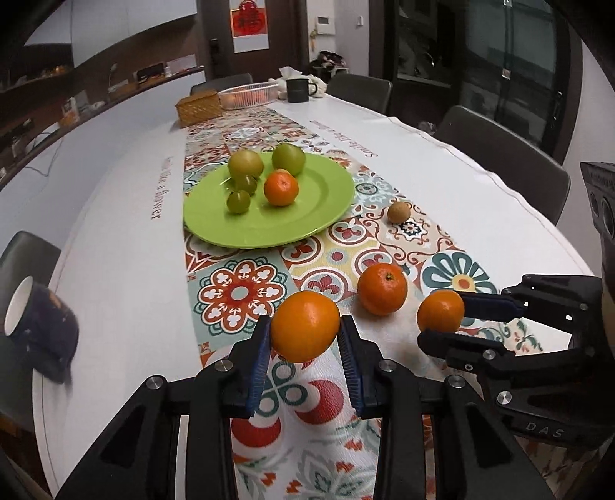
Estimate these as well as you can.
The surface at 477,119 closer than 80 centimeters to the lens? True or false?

True.

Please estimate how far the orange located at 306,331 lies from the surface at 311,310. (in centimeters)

Approximately 1.0 centimeters.

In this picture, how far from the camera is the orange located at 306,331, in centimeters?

Approximately 10.3 centimeters.

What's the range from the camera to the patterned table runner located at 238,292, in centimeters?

Approximately 20.8 centimeters.

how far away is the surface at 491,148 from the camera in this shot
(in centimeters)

Approximately 37.1 centimeters.

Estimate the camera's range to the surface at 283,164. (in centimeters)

Approximately 30.1 centimeters.

